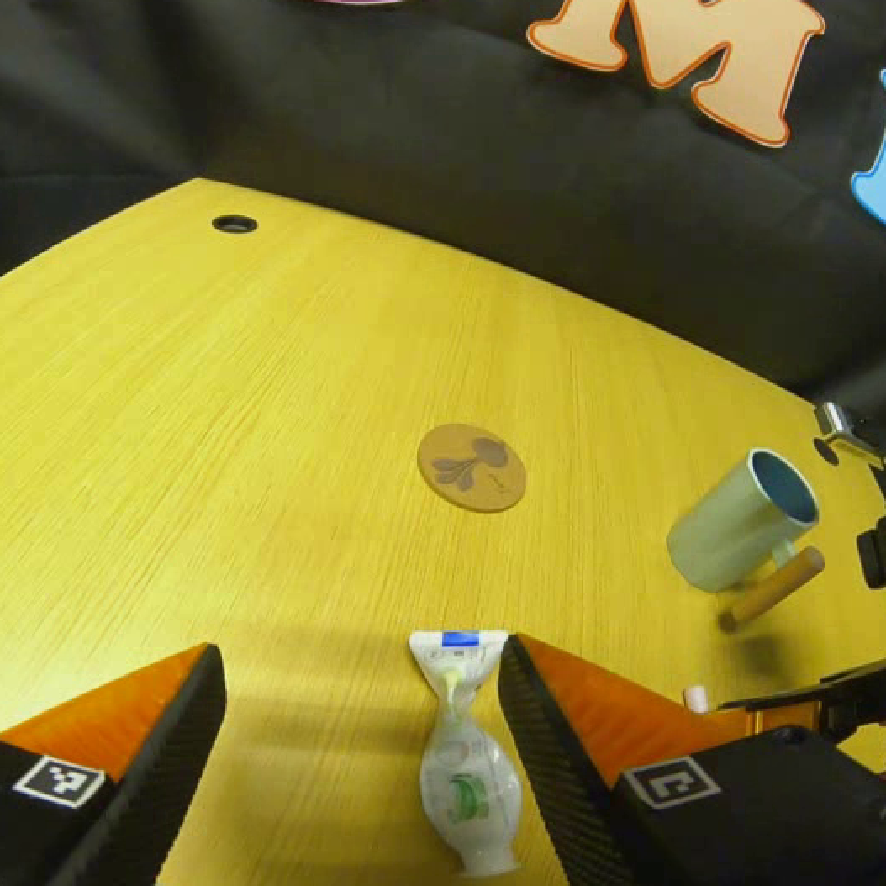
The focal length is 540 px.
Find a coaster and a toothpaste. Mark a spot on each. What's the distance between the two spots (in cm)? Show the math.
Coaster: pixel (471, 466), depth ≈ 40.1 cm
Toothpaste: pixel (466, 772), depth ≈ 20.3 cm
Offset in the image plane ≈ 15.6 cm
Depth offset = 40.1 - 20.3 = 19.8 cm
Straight-line distance = sqrt(offset in the image plane^2 + depth offset^2) = sqrt(15.6^2 + 19.8^2) = 25.2 cm
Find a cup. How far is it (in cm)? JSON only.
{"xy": [742, 520], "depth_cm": 30.3}
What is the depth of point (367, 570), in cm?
31.6
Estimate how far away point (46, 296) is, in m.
0.426
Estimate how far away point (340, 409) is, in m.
0.417
